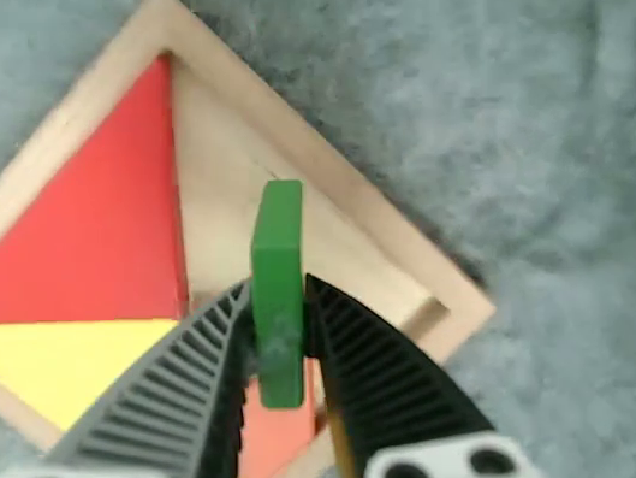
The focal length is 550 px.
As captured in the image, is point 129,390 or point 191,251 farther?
point 191,251

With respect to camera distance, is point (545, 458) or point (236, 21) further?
point (545, 458)

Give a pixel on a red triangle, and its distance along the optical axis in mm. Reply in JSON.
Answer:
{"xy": [87, 225], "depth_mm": 138}

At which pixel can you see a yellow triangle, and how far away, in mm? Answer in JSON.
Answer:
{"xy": [51, 356], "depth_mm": 148}

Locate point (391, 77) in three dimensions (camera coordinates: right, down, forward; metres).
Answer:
(0.018, -0.039, 0.130)

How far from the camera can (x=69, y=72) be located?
132 mm

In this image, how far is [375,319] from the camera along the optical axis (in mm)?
109

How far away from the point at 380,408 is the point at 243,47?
0.087 meters

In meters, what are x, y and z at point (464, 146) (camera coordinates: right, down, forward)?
(0.036, -0.023, 0.136)

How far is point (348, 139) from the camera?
136 millimetres

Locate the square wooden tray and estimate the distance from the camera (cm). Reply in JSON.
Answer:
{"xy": [337, 193], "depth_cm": 13.4}

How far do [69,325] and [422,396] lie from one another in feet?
0.327

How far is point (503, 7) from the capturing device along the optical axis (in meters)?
0.124

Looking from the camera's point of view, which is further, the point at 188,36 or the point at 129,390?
the point at 188,36

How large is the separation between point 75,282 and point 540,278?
12.2 cm

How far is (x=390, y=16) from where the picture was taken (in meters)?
0.126

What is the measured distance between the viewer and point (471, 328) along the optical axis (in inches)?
5.56

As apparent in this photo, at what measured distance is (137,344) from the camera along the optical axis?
0.481 ft

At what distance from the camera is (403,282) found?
14.4 cm

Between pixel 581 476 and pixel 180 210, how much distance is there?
0.460 ft
